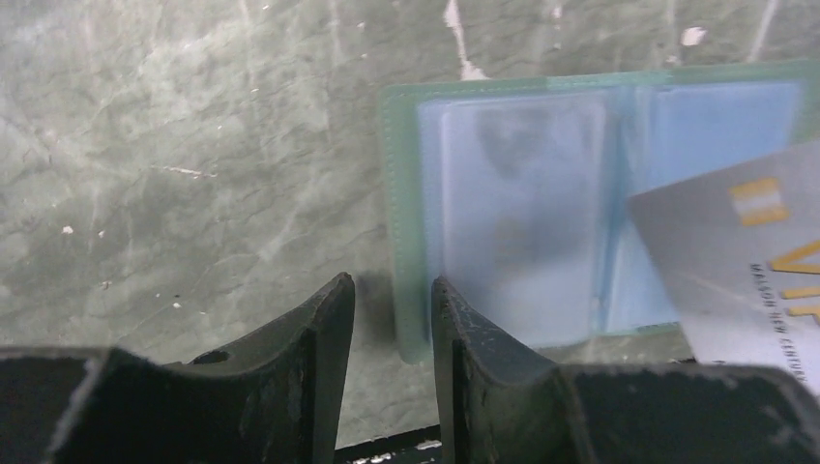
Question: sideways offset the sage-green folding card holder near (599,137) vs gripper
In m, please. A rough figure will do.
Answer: Approximately 0.08 m right.

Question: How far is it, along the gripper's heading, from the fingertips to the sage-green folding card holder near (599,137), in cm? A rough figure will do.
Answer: Approximately 4 cm.

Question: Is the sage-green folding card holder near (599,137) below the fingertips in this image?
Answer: No.

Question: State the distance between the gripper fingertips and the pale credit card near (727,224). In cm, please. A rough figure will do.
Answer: The pale credit card near (727,224) is 10 cm away.

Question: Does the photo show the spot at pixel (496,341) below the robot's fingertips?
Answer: Yes.

